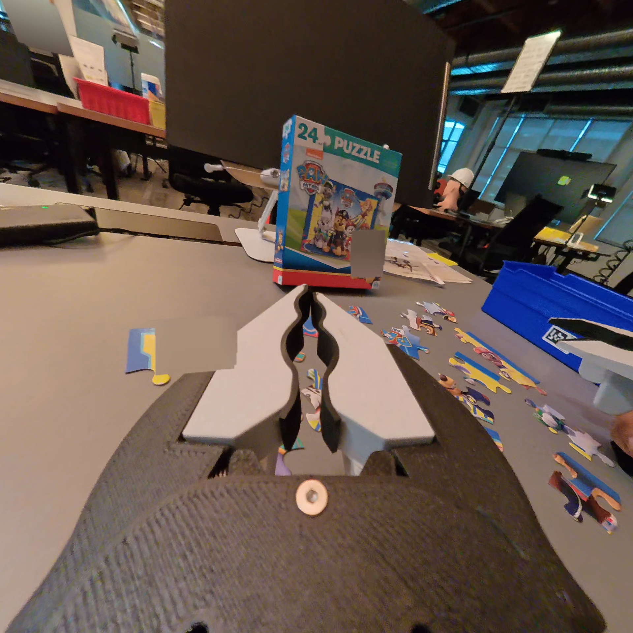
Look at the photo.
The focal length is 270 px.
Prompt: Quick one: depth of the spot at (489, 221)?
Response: 2.90 m.

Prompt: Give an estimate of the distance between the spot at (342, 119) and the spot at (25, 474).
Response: 0.52 m.

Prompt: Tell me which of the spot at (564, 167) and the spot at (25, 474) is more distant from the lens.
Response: The spot at (564, 167).

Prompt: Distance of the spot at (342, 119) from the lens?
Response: 0.42 m.

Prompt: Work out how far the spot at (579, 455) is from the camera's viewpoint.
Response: 0.27 m.

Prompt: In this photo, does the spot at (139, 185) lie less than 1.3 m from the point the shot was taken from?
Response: No.

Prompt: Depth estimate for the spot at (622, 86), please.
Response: 3.71 m.

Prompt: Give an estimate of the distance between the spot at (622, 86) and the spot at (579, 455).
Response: 6.26 m.

